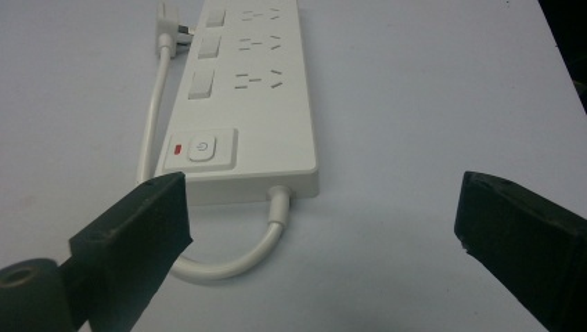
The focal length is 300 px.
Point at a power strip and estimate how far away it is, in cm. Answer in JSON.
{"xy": [247, 90], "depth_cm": 19.3}
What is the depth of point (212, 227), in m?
0.163
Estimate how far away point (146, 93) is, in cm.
23.5
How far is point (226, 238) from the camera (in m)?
0.159
